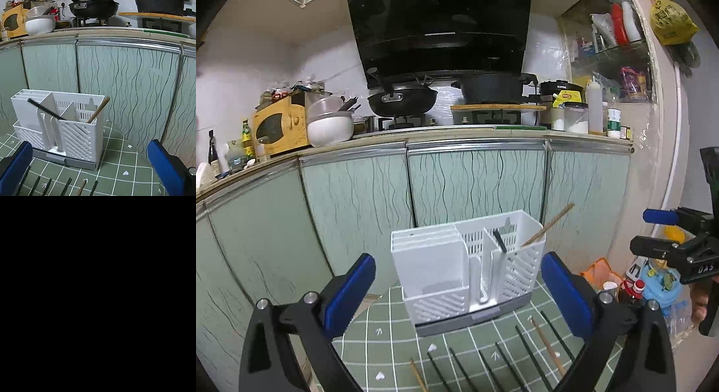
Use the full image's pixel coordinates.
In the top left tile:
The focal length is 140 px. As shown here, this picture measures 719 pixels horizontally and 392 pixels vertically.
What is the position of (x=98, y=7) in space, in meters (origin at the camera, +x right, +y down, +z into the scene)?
(0.010, -0.522, 0.711)

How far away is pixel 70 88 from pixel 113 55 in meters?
0.311

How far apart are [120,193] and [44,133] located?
0.239 meters

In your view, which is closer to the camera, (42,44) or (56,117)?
(56,117)

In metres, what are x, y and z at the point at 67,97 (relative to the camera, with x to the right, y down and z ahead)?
(-0.075, -0.002, 0.352)

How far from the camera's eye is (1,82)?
741 mm

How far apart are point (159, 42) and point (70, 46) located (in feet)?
1.300

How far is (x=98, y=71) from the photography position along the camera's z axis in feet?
2.065

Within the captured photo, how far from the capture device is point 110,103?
67.0cm

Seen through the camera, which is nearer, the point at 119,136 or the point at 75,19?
the point at 119,136

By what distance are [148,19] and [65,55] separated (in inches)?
20.28

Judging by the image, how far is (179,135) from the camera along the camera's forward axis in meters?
0.542

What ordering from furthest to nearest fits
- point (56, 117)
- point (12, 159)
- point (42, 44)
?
point (42, 44) > point (56, 117) > point (12, 159)

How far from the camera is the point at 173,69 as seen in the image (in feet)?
1.534

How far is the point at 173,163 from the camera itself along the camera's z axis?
7.6 centimetres

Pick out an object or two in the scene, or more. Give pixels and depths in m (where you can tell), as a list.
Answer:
- black chopstick (46, 110): 0.263 m
- green checked cloth (114, 187): 0.302 m
- wooden chopstick (97, 112)
- white slotted utensil holder (58, 131): 0.308 m

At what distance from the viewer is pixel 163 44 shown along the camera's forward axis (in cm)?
45.1

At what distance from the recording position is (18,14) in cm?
90.3
